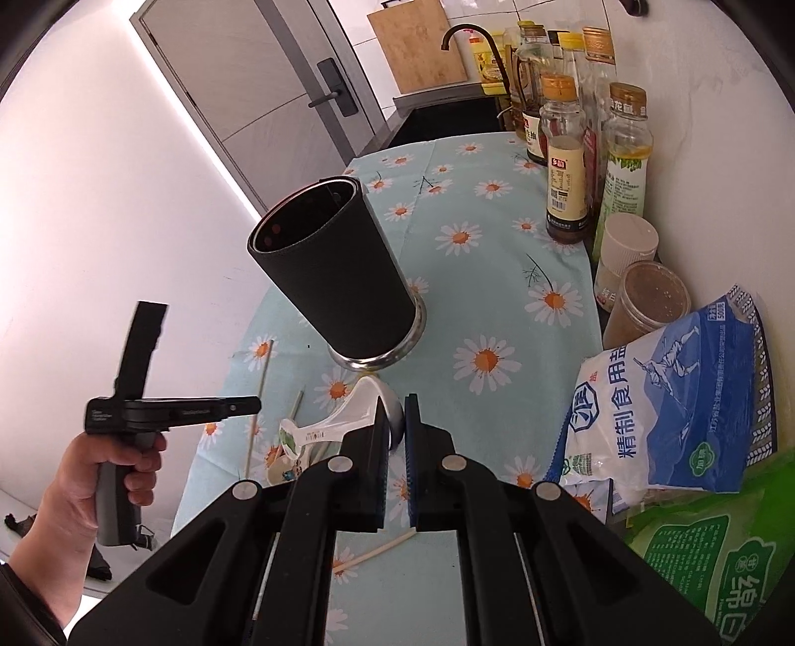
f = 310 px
true width of the black cylindrical utensil holder	9.4 cm
closer to viewer the cutting board vs the black cylindrical utensil holder	the black cylindrical utensil holder
